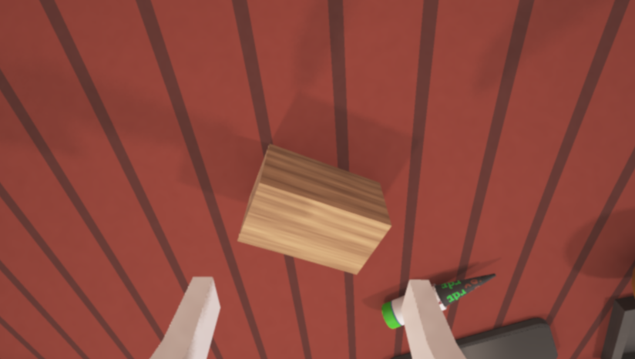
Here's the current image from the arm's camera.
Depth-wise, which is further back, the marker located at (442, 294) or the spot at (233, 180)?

marker located at (442, 294)

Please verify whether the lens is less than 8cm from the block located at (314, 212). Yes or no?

No.

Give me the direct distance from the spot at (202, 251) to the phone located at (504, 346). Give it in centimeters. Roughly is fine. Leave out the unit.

27

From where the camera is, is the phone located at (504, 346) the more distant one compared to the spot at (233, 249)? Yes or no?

Yes.

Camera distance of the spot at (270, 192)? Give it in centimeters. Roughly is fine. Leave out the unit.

16

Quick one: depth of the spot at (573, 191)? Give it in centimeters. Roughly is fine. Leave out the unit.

20

